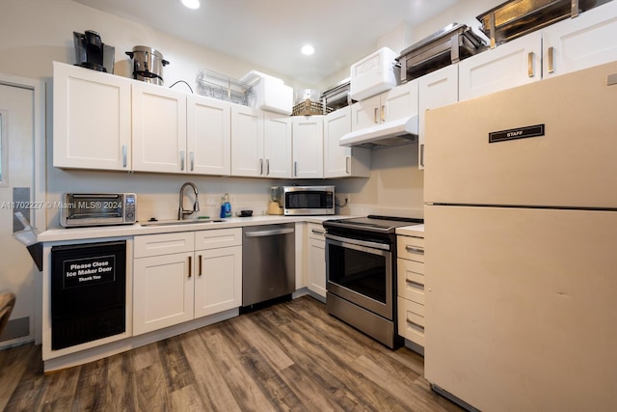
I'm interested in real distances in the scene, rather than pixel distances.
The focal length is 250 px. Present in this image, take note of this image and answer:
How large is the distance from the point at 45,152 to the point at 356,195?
304 cm

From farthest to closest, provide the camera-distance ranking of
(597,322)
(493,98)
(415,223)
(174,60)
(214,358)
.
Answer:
(174,60) → (415,223) → (214,358) → (493,98) → (597,322)

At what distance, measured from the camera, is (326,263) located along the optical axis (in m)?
2.50

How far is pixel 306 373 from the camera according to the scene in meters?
1.65

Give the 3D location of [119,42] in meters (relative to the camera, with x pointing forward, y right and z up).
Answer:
(2.35, -1.81, 1.55)

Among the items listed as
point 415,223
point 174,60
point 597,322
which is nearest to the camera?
point 597,322

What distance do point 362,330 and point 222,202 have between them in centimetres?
205

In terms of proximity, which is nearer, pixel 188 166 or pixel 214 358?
pixel 214 358

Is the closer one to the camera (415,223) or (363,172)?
(415,223)

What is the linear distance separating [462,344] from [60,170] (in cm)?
320

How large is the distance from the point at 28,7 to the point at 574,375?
4.17 metres

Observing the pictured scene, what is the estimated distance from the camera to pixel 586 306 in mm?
957

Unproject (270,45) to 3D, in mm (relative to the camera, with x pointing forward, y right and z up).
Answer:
(2834, -439, 1843)

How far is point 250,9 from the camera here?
7.41ft

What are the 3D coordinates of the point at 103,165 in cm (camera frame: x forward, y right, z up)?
(204, -170, 34)

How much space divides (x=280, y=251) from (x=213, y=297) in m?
0.77

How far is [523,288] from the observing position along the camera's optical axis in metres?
1.10

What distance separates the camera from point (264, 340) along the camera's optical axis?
2.04 metres

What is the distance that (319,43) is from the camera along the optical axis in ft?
9.18

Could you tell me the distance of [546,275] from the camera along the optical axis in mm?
1044

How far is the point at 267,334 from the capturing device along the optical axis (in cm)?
212

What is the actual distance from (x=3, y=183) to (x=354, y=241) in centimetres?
286
